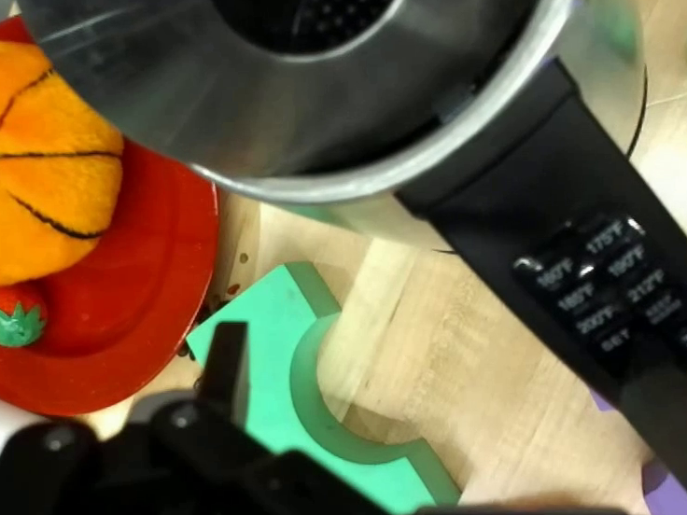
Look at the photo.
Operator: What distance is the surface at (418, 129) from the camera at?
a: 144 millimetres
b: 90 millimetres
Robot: a
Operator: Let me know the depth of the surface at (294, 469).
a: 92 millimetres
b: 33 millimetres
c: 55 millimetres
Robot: a
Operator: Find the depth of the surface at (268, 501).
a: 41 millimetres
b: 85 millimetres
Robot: b
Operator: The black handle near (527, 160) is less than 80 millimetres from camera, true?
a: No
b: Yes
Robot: a
